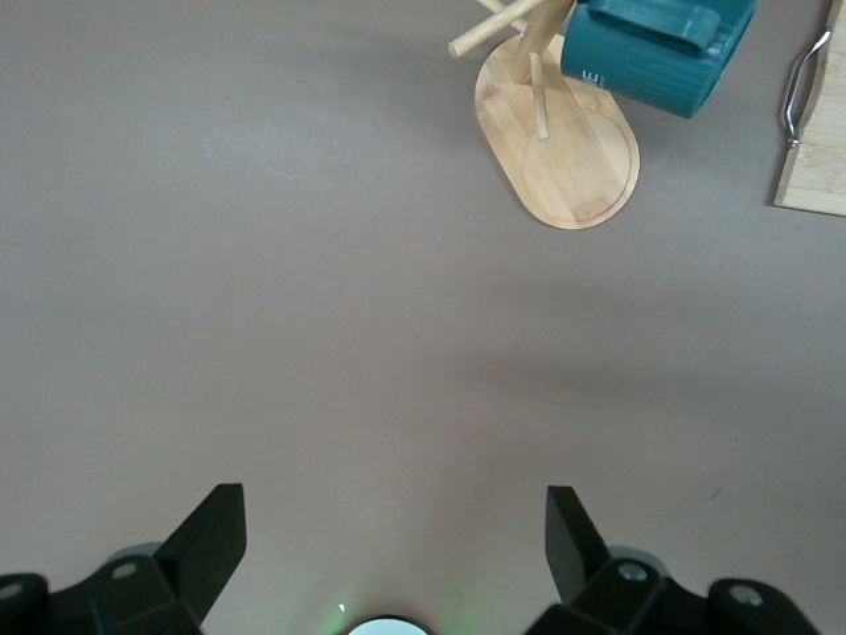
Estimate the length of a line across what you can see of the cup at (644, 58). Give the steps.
True size ≈ 10.3 cm
Edges: (562, 58), (730, 58)
Apparent size = 730 - 562 = 168 px
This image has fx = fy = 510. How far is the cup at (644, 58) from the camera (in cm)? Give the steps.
Distance from the camera = focal length × true size / apparent size = 510 × 10.3 / 168 = 31.3 cm
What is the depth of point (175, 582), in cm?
11.4
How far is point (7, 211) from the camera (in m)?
0.605
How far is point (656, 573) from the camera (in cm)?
10.3
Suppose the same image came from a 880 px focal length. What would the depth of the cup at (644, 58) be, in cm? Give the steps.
Distance from the camera = focal length × true size / apparent size = 880 × 10.3 / 168 = 54.0 cm
